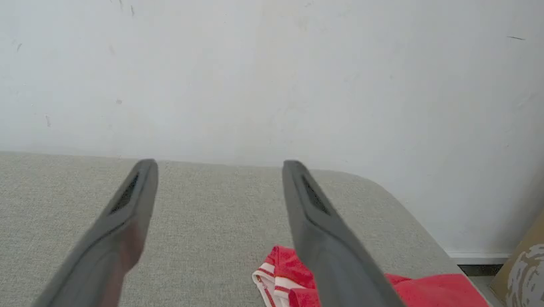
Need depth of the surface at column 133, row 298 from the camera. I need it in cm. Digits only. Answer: 25.0
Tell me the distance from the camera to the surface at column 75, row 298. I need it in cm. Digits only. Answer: 5.8
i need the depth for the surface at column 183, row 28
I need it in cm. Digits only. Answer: 50.3
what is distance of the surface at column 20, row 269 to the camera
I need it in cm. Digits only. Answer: 24.4
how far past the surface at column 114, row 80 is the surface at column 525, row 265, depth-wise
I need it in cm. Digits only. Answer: 26.9
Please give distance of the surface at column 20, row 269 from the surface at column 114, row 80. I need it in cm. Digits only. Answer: 35.7
